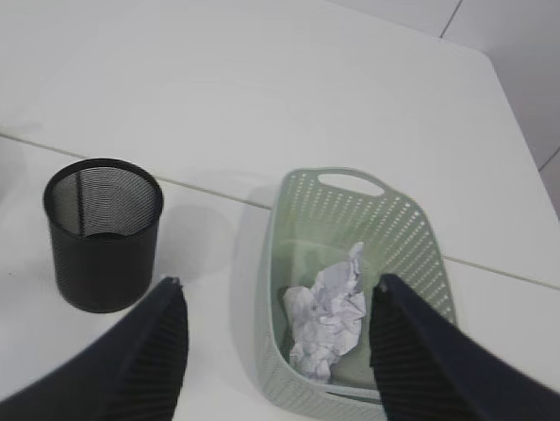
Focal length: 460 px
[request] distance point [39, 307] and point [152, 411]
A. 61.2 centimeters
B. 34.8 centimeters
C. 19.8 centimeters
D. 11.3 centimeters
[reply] B
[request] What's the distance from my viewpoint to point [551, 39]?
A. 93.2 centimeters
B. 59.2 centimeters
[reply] A
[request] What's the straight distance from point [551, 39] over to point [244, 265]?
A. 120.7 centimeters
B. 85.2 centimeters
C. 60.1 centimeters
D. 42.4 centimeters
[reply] B
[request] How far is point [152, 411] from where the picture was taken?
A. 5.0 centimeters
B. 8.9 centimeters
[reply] B
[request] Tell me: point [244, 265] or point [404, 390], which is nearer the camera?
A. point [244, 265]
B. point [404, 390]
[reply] B
